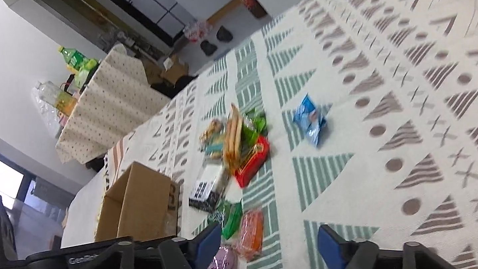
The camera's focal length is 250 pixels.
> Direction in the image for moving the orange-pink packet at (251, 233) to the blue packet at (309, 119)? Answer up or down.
up
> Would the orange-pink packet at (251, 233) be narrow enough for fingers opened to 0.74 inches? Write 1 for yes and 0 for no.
0
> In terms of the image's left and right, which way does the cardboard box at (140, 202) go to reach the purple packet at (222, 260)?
right
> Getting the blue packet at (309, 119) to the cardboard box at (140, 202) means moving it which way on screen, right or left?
left
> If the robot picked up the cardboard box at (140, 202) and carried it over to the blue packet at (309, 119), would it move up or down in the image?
up
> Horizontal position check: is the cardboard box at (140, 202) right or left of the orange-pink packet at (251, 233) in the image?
left
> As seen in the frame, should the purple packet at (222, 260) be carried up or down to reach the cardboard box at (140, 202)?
up
